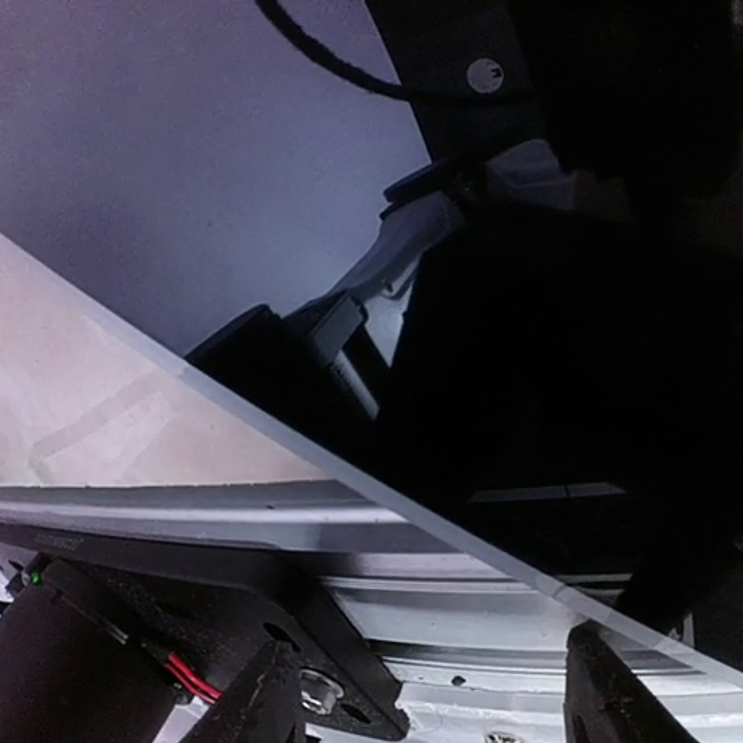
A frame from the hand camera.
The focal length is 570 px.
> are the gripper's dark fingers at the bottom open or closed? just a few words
open, with a gap between them
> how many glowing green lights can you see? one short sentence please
there is one green light.
> Along the hand's own axes, what displacement gets it to the spot seen at (154, 193)? No need to be exact.
Left 0.04 m, up 0.08 m, forward 0.01 m
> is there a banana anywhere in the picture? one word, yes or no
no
